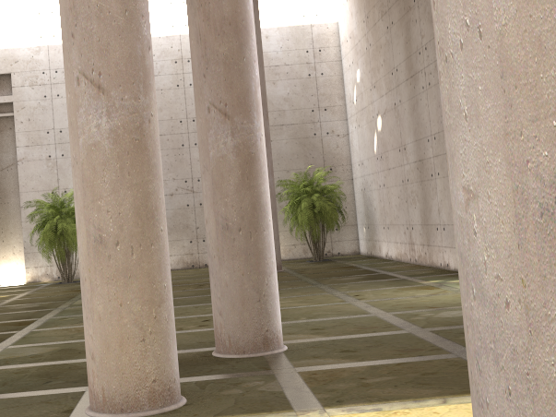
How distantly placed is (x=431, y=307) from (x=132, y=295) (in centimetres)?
677

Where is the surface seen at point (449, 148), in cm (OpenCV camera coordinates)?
(69, -24, 336)

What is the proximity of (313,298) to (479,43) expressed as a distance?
1228 cm

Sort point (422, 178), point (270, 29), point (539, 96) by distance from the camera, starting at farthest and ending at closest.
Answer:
1. point (270, 29)
2. point (422, 178)
3. point (539, 96)

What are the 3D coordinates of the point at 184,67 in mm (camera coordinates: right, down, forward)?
(-3272, -4949, 28466)

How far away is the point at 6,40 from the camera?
91.3 feet

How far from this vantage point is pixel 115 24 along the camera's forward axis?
6829 mm

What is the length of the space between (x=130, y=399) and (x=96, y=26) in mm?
3143

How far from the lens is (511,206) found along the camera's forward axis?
10.1 ft

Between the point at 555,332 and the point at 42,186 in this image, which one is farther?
the point at 42,186

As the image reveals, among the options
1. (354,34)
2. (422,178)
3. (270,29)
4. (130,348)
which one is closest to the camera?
(130,348)

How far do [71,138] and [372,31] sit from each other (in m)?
18.5

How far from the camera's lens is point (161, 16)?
28416 millimetres

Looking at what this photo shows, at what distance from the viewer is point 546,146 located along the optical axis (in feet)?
9.88

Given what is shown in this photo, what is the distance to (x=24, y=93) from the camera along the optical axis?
2785 cm

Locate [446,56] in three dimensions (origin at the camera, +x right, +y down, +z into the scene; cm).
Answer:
(67, -60, 330)

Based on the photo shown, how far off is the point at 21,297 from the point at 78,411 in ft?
49.5

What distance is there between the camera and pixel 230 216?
9.34 m

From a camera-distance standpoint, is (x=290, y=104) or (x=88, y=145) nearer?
(x=88, y=145)

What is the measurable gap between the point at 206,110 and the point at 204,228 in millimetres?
19171

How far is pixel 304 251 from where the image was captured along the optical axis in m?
28.8

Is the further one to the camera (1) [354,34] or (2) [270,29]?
(2) [270,29]

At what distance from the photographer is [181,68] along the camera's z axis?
28457mm
